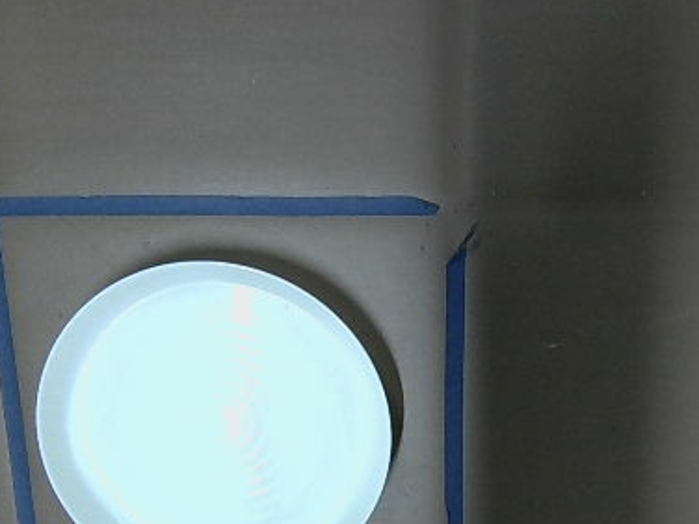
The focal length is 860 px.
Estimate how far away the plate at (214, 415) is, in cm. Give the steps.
Actual size ≈ 18.6 cm
Opposite edges: (41, 449), (385, 400)
Size in pixels = sqrt((385 - 41)^2 + (449 - 400)^2) = 347 px
Depth = focal length * actual size / size in pixels = 860 * 18.6 / 347 = 46.1 cm
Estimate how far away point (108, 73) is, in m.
0.418
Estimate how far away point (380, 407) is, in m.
0.449
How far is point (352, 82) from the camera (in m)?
0.418
